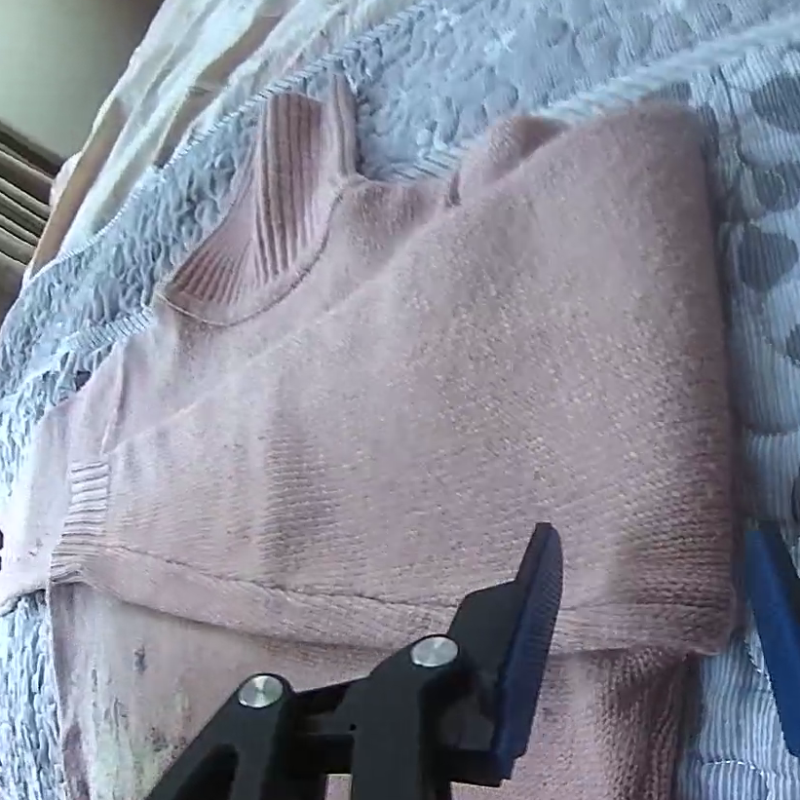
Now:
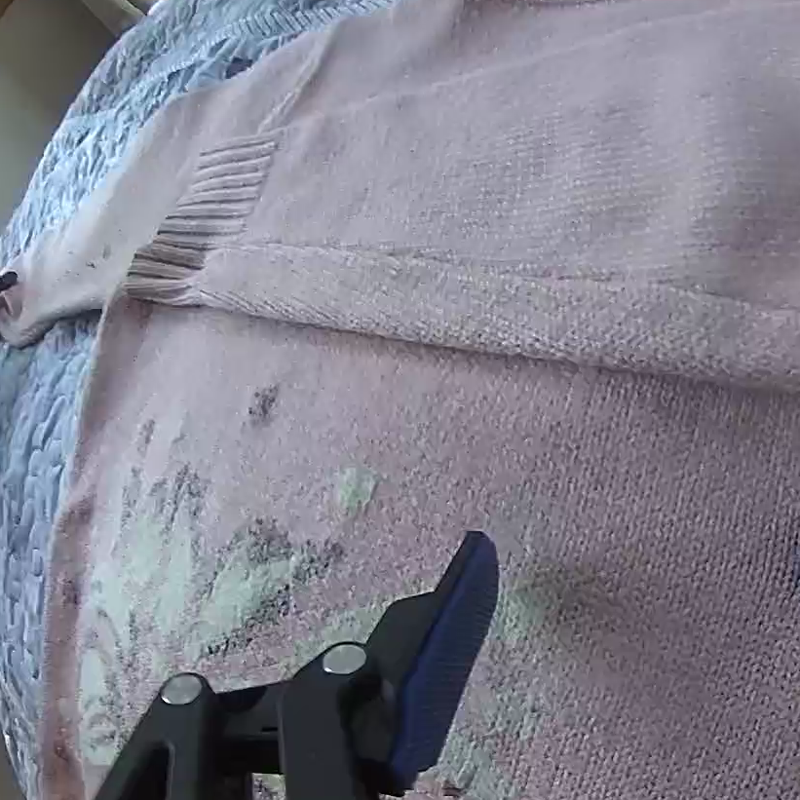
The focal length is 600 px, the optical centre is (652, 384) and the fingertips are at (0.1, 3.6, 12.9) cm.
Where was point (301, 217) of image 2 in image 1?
[130, 528]
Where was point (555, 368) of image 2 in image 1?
[233, 633]
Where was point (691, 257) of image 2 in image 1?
[261, 564]
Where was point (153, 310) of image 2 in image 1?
[74, 591]
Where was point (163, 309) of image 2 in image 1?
[79, 590]
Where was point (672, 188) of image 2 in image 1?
[256, 512]
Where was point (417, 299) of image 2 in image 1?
[181, 592]
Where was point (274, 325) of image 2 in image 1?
[133, 606]
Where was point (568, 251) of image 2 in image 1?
[227, 559]
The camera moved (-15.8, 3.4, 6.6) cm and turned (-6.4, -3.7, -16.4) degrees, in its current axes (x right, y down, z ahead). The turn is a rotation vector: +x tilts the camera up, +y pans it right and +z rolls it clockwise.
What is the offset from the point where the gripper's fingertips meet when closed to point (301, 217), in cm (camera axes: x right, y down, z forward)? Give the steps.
Same point in image 1: (130, 528)
Lens distortion: too large to triangulate
Depth ~ 19.8 cm
Right of the camera ~ -13.7 cm
Down from the camera ~ -6.5 cm
Offset = (right, down, depth) - fingertips = (-13.7, -6.5, 19.8) - (0.1, 3.6, 12.9) = (-13.8, -10.1, 6.9) cm
Would the fingertips close on that exact spot? no
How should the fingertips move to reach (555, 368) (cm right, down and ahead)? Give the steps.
Same point in image 1: (233, 633)
Lens distortion: too large to triangulate
Depth ~ 14.3 cm
Right of the camera = (x - centre x) * depth / focal length = (555 - 652) * 14.3 / 600 = -2.3 cm
Down from the camera = (y - centre y) * depth / focal length = (368 - 384) * 14.3 / 600 = -0.4 cm
Offset = (right, down, depth) - fingertips = (-2.3, -0.4, 14.3) - (0.1, 3.6, 12.9) = (-2.4, -4.0, 1.4) cm
Would the fingertips close on that exact spot? no
